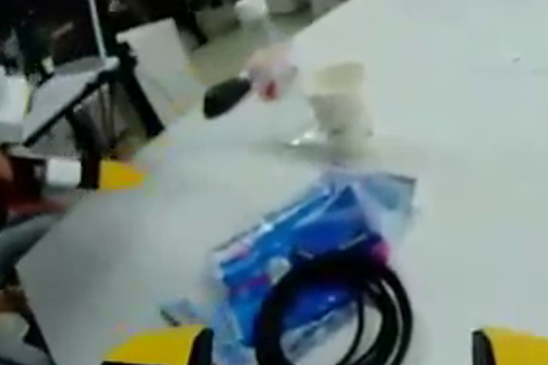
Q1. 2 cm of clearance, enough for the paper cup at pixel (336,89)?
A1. No

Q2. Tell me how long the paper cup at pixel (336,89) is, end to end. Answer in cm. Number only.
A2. 9.6

